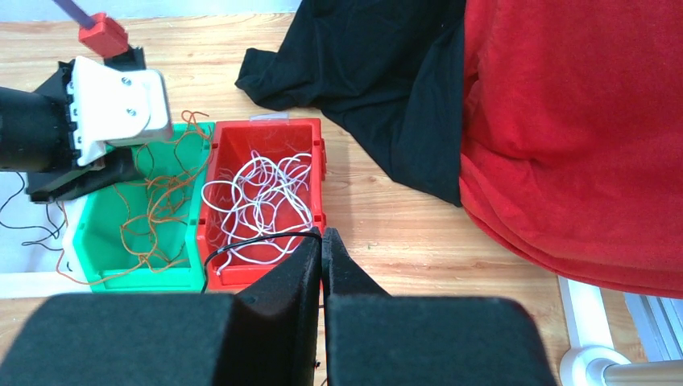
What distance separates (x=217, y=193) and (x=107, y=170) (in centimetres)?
11.4

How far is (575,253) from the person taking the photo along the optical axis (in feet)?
0.83

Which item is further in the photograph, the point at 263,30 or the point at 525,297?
the point at 263,30

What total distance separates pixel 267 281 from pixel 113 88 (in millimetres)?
186

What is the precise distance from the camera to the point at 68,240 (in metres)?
0.33

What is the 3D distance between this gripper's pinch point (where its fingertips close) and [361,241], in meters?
0.26

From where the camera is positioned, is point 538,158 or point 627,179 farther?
point 538,158

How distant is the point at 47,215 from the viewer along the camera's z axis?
41.2 cm

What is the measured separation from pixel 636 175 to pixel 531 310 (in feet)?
0.54

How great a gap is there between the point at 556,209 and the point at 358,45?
27.9cm

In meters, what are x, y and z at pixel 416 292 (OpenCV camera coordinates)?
(0.085, 0.110, 0.374)

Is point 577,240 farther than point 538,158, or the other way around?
point 538,158

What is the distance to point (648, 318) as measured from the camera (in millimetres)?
357

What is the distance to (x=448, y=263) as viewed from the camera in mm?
387

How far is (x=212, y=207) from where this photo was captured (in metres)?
0.34

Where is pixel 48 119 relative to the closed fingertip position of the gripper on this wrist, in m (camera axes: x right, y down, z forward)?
(-0.187, -0.068, 0.080)

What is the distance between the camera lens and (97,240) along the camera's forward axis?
0.35 meters

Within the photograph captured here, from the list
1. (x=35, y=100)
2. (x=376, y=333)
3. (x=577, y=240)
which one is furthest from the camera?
(x=577, y=240)

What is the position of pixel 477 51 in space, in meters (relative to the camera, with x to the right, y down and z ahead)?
(0.135, -0.136, 0.334)

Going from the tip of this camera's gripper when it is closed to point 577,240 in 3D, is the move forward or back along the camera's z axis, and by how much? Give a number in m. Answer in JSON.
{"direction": "forward", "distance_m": 0.107}

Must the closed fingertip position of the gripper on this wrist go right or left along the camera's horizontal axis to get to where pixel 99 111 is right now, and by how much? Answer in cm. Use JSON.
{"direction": "left", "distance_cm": 13.7}

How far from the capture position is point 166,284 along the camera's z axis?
35.1 cm

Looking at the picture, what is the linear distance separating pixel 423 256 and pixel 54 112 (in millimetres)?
353

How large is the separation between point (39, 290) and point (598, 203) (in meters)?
0.56

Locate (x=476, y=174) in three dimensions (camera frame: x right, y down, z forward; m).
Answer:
(0.136, -0.017, 0.340)

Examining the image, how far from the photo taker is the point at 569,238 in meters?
0.28

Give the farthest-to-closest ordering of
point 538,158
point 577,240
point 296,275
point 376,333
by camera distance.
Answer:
point 538,158 → point 577,240 → point 296,275 → point 376,333
